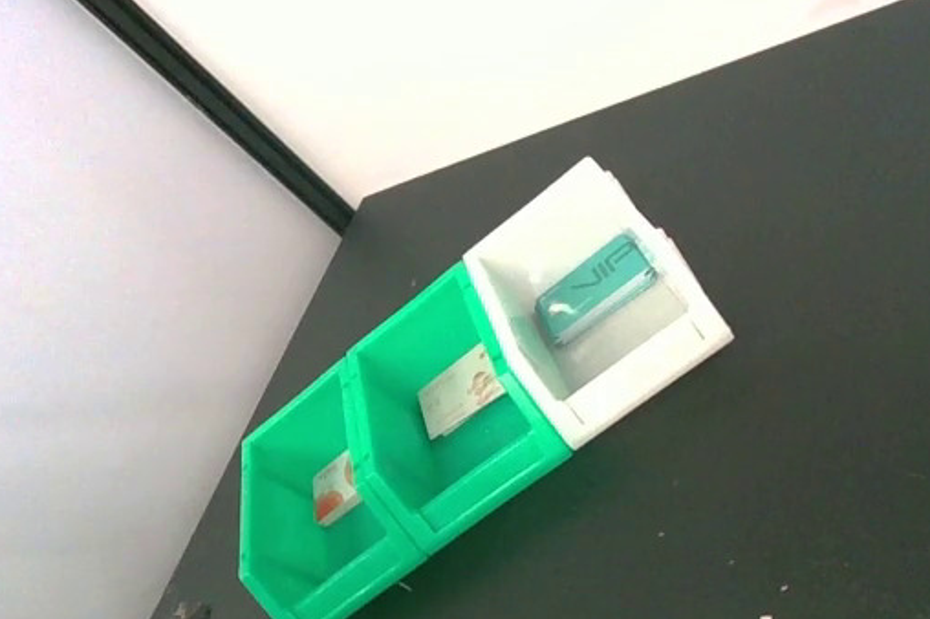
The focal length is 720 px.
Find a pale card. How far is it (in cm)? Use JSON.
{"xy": [460, 398], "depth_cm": 56.5}
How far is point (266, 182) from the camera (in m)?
0.887
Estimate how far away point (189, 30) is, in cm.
76.2
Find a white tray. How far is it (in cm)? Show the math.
Location: (694, 339)
Edges: (508, 355), (671, 240)
Span in pixels = √((671 − 508)² + (355 − 240)²) = 199 px
Real span ≈ 12.1 cm
Distance = focal length × real span / span in pixels = 720 × 12.1 / 199 = 43.8 cm
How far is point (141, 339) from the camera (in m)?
0.761
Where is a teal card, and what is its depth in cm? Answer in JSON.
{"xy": [597, 288], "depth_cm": 53.6}
